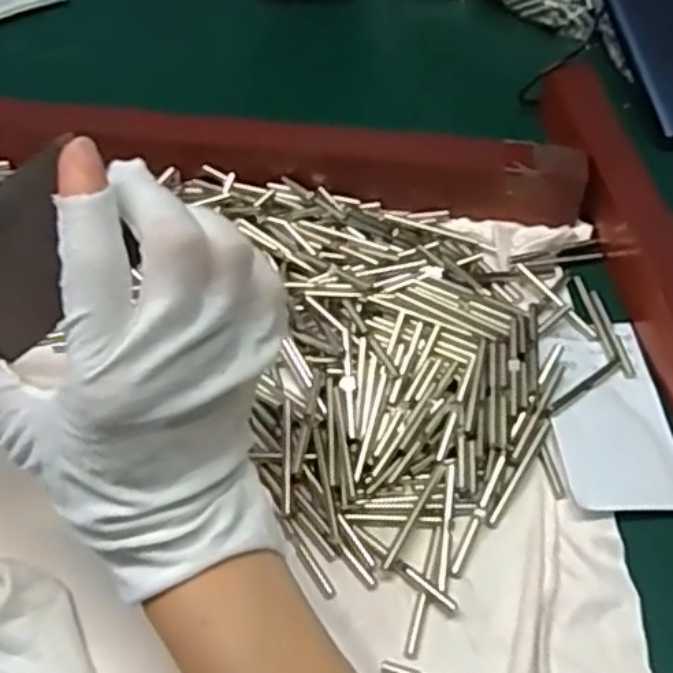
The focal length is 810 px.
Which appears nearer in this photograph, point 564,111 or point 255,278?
point 255,278

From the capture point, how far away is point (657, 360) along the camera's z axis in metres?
0.404

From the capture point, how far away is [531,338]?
0.394m

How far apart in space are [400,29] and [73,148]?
1.575ft

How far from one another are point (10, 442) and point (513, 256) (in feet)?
0.917

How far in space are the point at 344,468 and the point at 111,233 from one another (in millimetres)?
166

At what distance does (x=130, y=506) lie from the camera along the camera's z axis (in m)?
0.259

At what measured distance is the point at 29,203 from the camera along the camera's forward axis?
0.258 metres

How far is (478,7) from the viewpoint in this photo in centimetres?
60.0

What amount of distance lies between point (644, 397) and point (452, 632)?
0.149m

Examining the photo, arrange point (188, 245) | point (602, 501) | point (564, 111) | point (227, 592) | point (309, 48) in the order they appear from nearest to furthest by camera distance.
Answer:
1. point (188, 245)
2. point (227, 592)
3. point (602, 501)
4. point (564, 111)
5. point (309, 48)

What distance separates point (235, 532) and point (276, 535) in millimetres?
19

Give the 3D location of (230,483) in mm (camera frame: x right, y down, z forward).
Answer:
(-37, 50, 281)

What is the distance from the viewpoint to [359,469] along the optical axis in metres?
0.358

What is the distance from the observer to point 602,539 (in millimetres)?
346

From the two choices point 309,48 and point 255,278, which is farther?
point 309,48

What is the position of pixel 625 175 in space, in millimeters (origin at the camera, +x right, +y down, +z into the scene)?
(169, -94, 468)

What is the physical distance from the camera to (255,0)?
0.629 metres

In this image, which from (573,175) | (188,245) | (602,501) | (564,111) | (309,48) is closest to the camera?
(188,245)

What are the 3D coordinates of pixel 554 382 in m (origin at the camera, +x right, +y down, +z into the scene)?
(0.102, 0.021, 0.382)

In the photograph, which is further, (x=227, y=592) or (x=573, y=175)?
(x=573, y=175)

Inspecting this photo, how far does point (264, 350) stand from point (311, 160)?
0.206 metres

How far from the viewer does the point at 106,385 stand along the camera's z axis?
0.778 ft
